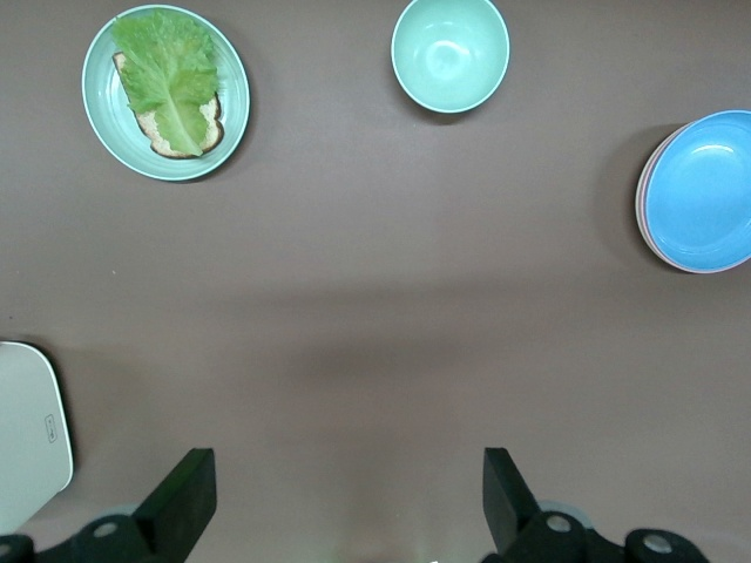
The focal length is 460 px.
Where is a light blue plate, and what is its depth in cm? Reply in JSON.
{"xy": [697, 199], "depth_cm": 58.8}
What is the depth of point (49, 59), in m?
0.556
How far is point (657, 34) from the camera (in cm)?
55.9
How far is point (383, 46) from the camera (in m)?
0.558
